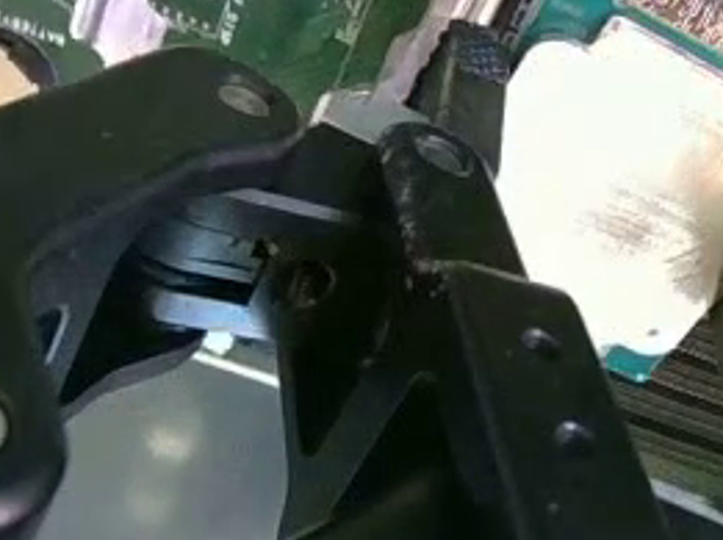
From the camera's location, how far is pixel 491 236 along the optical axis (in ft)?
0.331

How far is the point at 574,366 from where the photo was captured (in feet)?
0.277

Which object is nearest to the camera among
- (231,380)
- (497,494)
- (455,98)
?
(497,494)

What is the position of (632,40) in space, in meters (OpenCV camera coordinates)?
(0.033, -0.028, 0.130)

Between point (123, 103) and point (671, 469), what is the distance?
7.46 inches

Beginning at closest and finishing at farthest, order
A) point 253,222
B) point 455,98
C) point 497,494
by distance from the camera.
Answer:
1. point 497,494
2. point 253,222
3. point 455,98

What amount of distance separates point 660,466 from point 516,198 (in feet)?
0.432

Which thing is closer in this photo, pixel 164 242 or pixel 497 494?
pixel 497 494

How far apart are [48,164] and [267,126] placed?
0.075 feet

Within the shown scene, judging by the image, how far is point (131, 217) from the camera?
0.091 m

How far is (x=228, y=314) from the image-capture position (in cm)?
10.6

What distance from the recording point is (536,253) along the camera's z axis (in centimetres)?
14.7

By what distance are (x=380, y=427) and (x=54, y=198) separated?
0.103 ft

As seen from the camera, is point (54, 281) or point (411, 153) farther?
point (411, 153)

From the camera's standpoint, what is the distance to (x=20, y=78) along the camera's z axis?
0.700 ft

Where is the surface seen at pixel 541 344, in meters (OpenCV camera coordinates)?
(0.014, 0.006, 0.087)

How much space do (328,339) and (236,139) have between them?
2.2 cm

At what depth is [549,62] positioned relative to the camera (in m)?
0.132

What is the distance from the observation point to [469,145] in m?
0.118

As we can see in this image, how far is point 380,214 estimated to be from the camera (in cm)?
10.6

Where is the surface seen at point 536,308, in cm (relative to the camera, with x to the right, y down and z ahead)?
(1.4, 0.3, 9.0)

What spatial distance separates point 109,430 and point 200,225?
0.128 m
